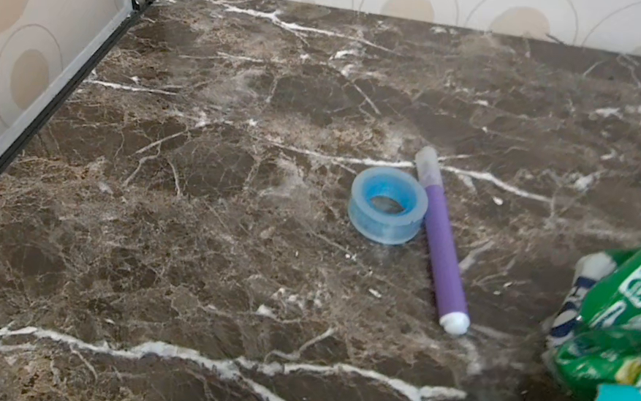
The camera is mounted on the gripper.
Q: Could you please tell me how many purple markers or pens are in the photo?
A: Just one
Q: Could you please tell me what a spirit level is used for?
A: A spirit level is used to check whether a surface is perfectly horizontal or vertical.
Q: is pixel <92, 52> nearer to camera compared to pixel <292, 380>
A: no
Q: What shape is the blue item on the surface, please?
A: A round ring
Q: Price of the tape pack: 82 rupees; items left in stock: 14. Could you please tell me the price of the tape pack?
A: The tape pack costs 82 rupees.
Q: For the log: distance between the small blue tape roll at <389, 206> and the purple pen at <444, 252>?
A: roughly 48 millimeters
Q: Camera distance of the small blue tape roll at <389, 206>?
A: roughly 365 millimeters
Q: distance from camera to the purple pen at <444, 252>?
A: roughly 335 millimeters
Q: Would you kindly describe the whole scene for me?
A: A brown marble-patterned surface with white veins holds a few small items, including a blue ring-shaped roll and a purple pen lying next to each other. Part of a shiny green packet shows at the right edge. Behind the surface is a pale wall with beige rounded shapes on it.
